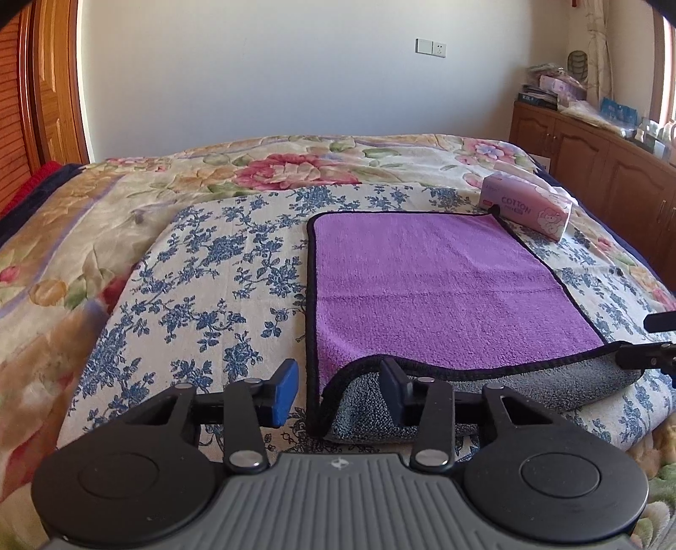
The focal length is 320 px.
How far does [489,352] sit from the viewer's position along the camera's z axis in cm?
23.0

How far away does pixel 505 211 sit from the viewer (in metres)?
0.452

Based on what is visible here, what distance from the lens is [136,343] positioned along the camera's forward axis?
22.6 cm

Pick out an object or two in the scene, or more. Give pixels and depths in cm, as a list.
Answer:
- pink tissue pack (528, 207): 41.9 cm
- purple towel (431, 288): 29.3 cm
- blue-flowered sheet (211, 271): 31.5 cm

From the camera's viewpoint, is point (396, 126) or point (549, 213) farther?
point (396, 126)

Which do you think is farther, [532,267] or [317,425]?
[532,267]

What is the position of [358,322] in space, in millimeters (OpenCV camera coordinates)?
(14, 24, 254)

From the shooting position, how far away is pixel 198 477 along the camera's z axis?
5.0 cm

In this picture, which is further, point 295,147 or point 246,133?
point 246,133

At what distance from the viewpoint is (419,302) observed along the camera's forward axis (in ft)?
0.906

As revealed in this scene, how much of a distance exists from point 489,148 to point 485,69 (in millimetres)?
968

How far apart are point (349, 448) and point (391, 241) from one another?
25.2 centimetres

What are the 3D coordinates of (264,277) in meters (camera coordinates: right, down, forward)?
(-0.077, -0.015, 0.306)

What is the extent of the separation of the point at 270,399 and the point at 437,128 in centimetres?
182.5

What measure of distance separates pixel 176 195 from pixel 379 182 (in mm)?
409

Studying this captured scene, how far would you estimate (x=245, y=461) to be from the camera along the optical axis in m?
0.058

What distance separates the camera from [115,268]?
0.354 metres

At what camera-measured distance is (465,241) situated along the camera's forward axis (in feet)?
1.240
